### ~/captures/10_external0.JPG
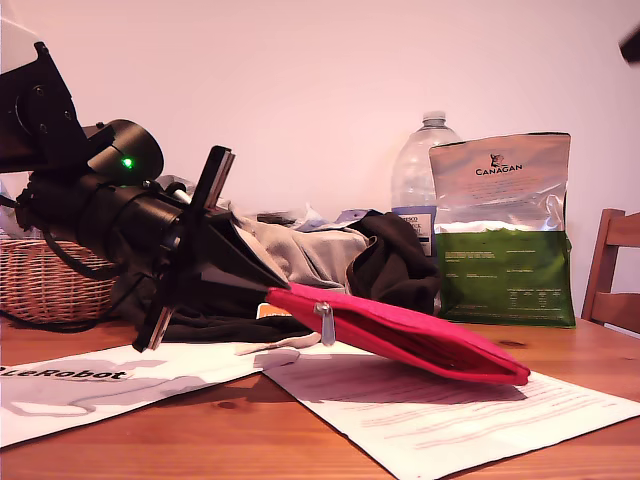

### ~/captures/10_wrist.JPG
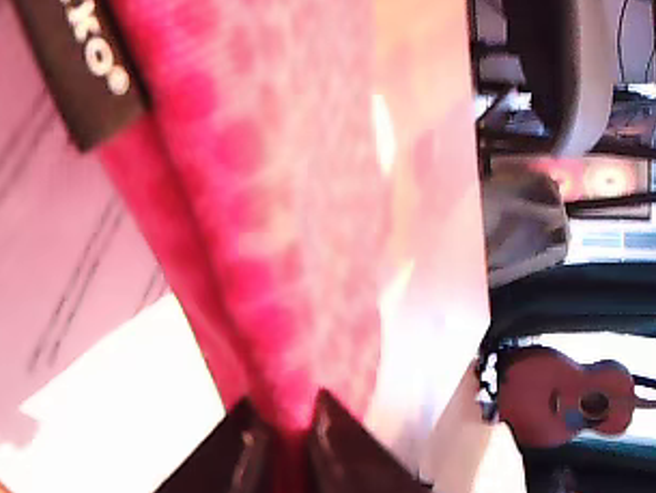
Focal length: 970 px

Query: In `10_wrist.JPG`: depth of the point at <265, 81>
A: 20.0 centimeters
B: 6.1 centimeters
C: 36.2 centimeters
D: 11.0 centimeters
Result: D
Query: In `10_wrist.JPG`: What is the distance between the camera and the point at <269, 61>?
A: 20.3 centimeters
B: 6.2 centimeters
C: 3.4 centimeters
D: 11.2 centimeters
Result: D
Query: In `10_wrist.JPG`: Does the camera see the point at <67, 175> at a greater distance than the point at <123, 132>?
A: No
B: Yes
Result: B
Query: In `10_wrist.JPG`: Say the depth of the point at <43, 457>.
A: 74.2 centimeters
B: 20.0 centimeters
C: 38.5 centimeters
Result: B
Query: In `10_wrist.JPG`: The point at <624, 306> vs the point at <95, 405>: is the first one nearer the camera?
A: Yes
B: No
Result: B
